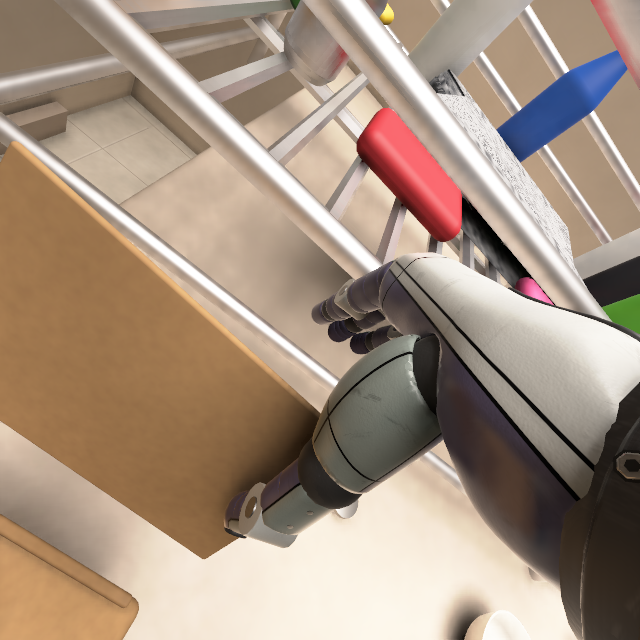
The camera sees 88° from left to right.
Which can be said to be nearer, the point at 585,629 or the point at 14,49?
the point at 585,629

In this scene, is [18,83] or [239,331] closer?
[18,83]

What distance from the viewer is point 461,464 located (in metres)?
0.066

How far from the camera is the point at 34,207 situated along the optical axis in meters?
0.101

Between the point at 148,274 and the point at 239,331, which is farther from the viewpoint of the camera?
the point at 239,331

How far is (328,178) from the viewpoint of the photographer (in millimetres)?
732

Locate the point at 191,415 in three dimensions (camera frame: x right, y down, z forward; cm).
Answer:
(-4.9, 3.7, 12.7)

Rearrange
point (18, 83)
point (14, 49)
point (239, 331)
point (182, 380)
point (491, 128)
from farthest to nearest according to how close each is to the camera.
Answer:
point (14, 49) > point (491, 128) > point (239, 331) > point (18, 83) > point (182, 380)

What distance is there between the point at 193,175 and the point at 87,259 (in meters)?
0.444

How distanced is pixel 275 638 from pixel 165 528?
0.860 feet

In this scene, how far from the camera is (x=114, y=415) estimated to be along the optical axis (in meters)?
0.131

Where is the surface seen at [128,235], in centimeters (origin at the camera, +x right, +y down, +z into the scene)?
(-17.4, -7.7, 30.1)

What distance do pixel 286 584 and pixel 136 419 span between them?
1.036 feet

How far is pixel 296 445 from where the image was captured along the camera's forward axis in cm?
12.8

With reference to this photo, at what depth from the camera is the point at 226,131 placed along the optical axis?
20.2cm

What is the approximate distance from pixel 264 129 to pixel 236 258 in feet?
1.114

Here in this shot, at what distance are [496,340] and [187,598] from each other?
0.357 metres

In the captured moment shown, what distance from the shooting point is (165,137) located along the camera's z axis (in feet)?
4.754

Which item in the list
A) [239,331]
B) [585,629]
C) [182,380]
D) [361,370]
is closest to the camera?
[585,629]

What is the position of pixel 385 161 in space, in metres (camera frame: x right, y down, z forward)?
(0.056, -0.136, 0.284)

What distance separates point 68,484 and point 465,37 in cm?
65.2

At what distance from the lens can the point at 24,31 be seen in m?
0.864

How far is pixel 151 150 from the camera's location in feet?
4.503
